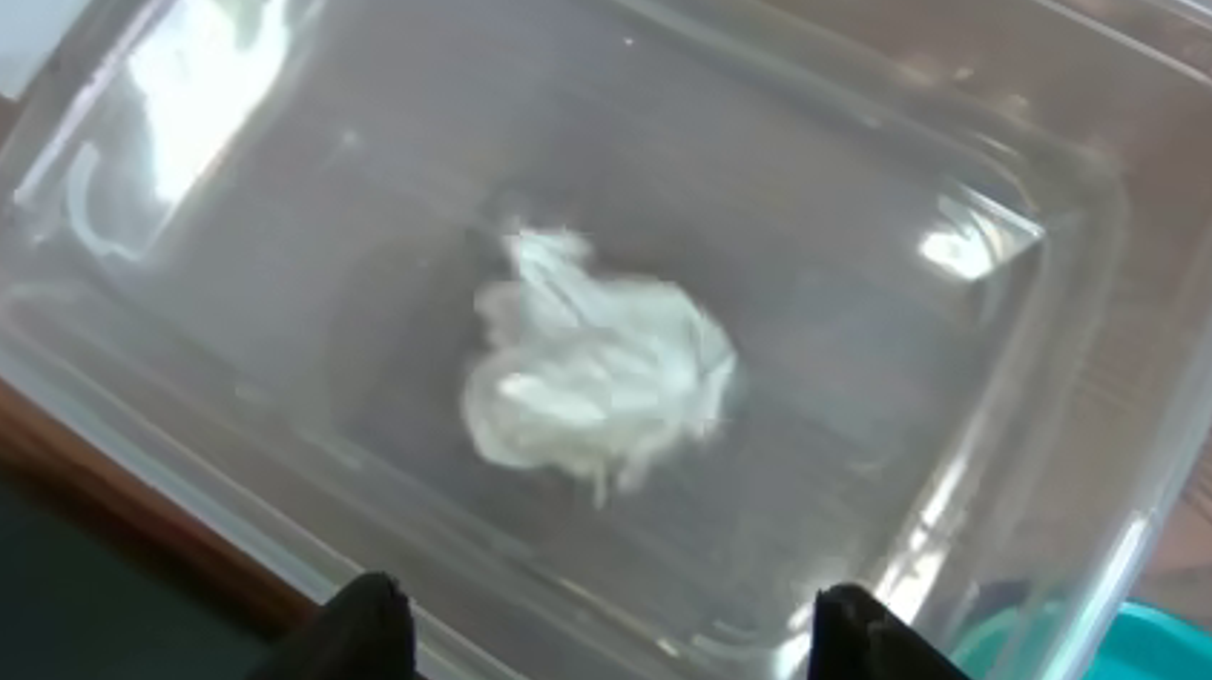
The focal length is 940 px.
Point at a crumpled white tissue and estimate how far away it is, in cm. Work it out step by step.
Position in the image: (590, 385)
Opposite edges: (487, 328), (718, 424)
Size in the image = √((718 − 487)² + (424 − 328)²) = 250 px
Real size ≈ 7.2 cm
Depth = focal length × real size ÷ size in the image = 940 × 7.2 ÷ 250 = 27.1 cm
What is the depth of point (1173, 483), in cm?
15.8
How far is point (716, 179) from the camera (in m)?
0.287
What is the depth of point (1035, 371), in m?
0.266
